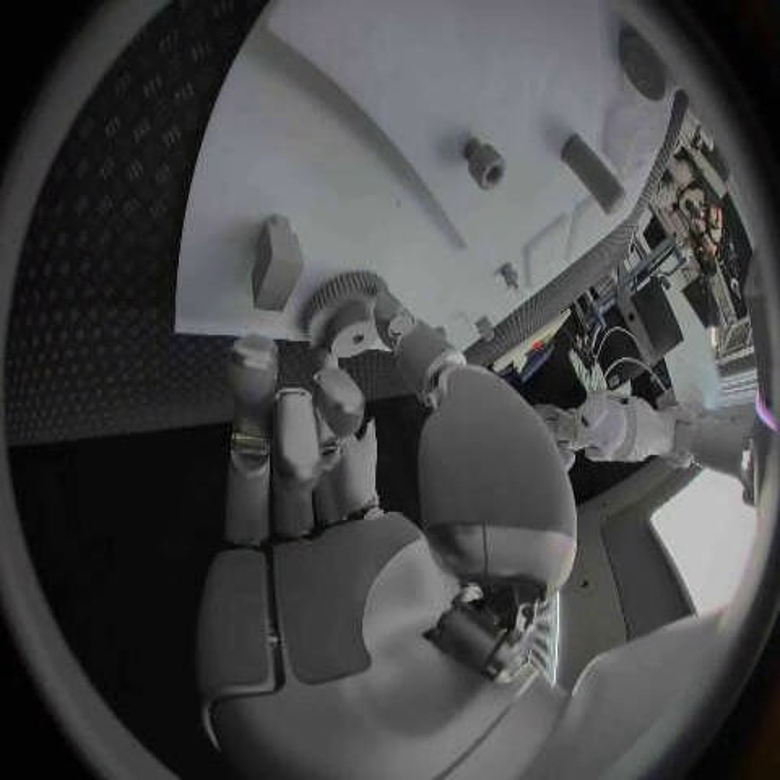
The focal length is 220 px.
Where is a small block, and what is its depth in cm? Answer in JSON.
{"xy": [277, 259], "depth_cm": 6.0}
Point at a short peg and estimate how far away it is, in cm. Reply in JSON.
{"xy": [483, 161], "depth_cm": 5.7}
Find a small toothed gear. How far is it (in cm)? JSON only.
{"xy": [343, 304], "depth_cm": 11.7}
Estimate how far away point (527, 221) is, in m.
0.128
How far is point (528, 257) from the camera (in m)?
0.170
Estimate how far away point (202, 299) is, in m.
0.080
